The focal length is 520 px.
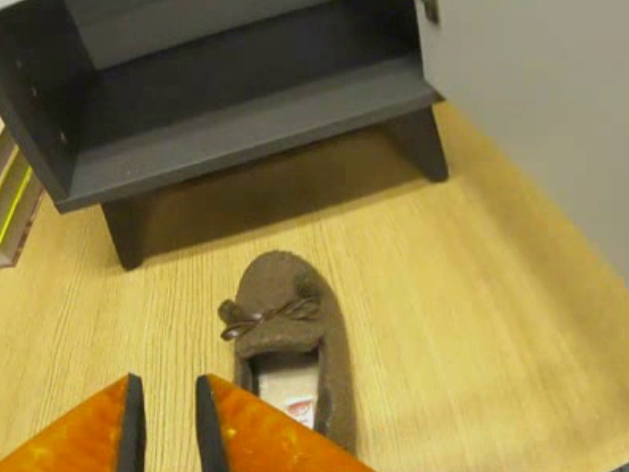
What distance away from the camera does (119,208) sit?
0.51m

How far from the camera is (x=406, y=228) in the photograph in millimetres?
464

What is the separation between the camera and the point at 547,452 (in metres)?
0.29

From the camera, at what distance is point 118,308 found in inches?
17.50

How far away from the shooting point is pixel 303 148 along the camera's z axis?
57.6 cm

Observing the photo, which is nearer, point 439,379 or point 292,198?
point 439,379

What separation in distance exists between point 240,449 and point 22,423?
1.147ft

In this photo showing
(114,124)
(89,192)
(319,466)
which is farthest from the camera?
(114,124)

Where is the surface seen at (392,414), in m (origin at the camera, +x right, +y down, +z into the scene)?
(0.061, 0.140, 0.341)

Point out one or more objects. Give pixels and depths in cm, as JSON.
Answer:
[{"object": "open cabinet", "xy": [238, 118], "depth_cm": 43.3}]

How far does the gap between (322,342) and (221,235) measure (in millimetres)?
215

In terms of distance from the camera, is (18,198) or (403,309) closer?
(403,309)

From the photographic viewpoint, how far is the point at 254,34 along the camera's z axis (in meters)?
0.57

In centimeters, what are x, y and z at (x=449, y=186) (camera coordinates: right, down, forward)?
(13.3, -5.1, 49.5)

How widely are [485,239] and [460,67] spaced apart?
0.559 feet

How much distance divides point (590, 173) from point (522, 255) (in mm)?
176

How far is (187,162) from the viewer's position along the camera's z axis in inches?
15.47

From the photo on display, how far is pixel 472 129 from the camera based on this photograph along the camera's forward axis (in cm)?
55.4
